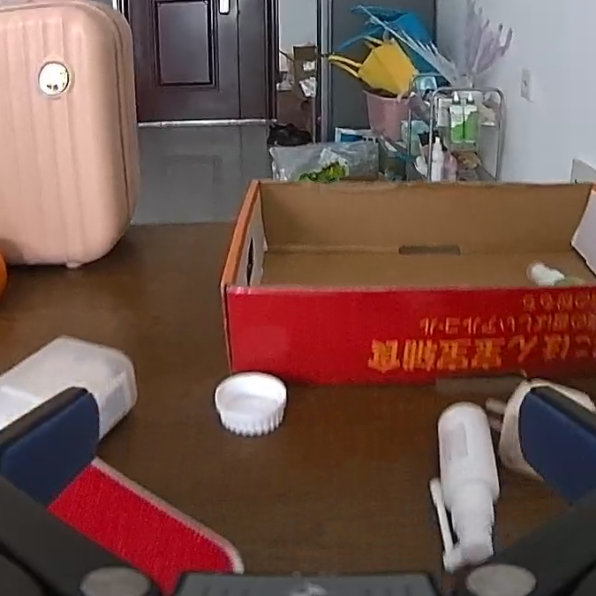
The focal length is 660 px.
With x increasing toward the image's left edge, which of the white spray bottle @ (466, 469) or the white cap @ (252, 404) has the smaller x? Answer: the white spray bottle
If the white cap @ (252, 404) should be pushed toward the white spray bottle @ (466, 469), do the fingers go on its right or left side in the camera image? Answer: left
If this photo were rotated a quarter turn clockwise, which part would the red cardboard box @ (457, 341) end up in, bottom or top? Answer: bottom
